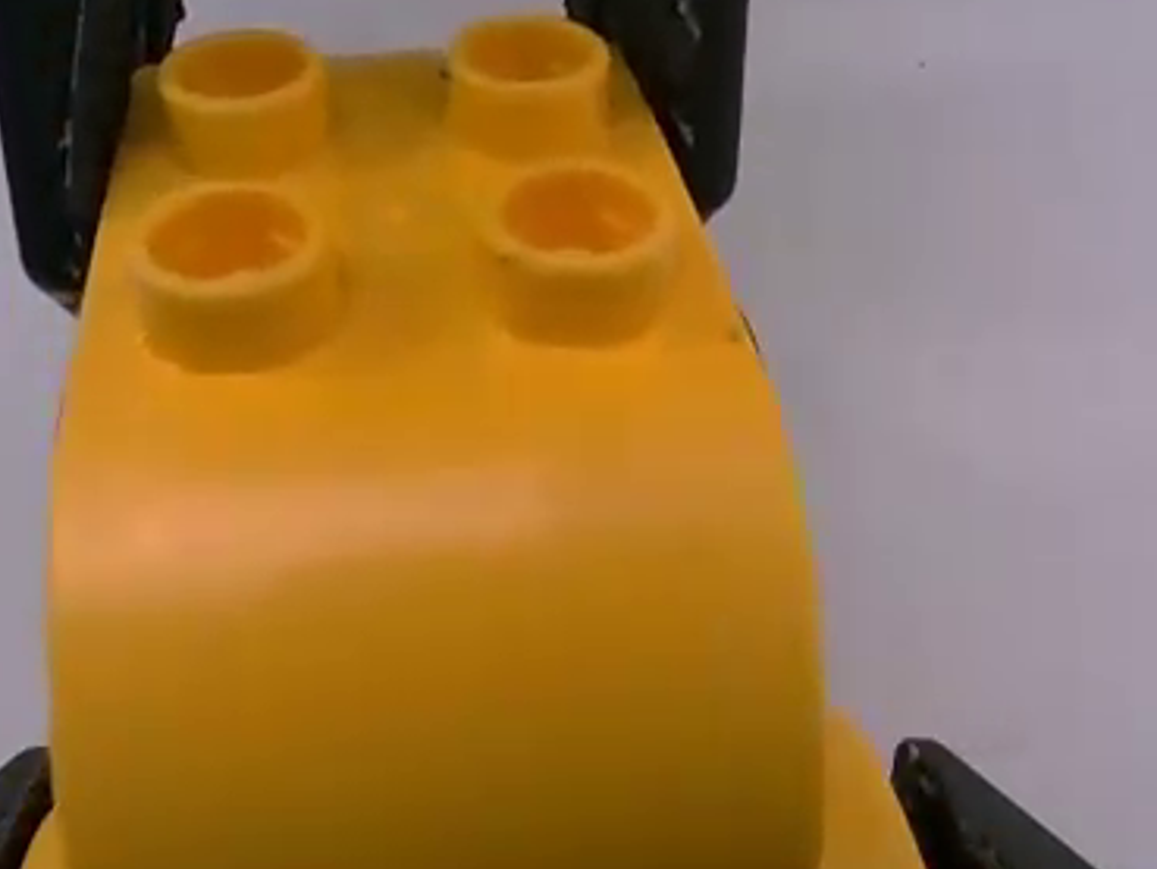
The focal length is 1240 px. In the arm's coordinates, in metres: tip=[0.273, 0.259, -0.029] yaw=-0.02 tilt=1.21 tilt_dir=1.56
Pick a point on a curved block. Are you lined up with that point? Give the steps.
Curved block: pixel (434, 641)
Going straight down, the gripper lands at: (492, 820)
Offset right in the image ≈ -0.002 m
Offset up in the image ≈ -0.012 m (measured in the arm's xy plane; from this camera angle, the point appears above the landing spot)
Image right, in the arm's axes = (cos(yaw), sin(yaw)) = (cos(-0.02), sin(-0.02)) = (1.000, -0.020)
Image up, in the arm's axes = (-sin(yaw), cos(yaw)) = (0.020, 1.000)
Move = offset right · image right + offset up · image up = -0.002 · (1.000, -0.020) + (-0.012) · (0.020, 1.000) = (-0.002, -0.012) m
Goal = tip + move = (0.273, 0.259) + (-0.002, -0.012) = (0.271, 0.247) m
Length of the move = √((-0.002)² + (-0.012)²) = 0.012 m
Lined up (within 0.02 m)? 0.012 < 0.02, so yes
